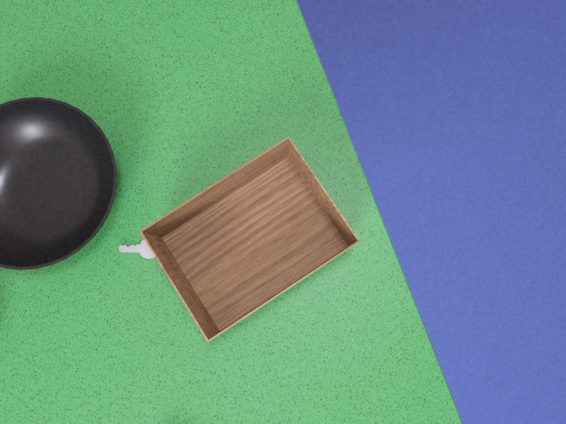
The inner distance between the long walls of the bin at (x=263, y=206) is 11.6 centimeters.
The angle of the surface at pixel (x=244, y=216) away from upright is 90 degrees.
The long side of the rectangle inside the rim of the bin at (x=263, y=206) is 16.1 centimeters.
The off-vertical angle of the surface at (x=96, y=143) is 41 degrees.
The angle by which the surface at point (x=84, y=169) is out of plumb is 84 degrees.
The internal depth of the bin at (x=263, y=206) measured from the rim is 6.8 centimeters.
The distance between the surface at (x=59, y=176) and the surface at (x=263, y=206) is 22.4 centimeters.
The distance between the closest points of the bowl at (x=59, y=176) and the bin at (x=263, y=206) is 4.3 centimeters.
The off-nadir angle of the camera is 8 degrees.
